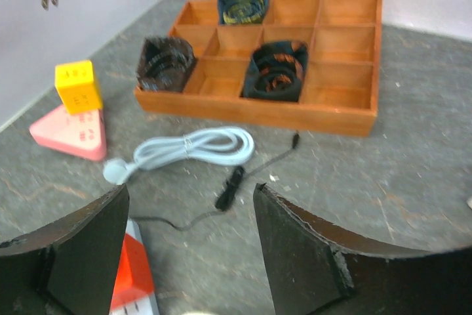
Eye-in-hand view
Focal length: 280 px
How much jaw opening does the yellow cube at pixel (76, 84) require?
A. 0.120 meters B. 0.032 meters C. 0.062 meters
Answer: C.
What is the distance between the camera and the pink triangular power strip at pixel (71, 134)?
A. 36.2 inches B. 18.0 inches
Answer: B.
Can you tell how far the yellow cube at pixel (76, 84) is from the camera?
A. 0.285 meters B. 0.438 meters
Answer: B.
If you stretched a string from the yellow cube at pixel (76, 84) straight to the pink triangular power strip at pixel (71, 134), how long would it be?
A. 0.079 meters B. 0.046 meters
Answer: A.
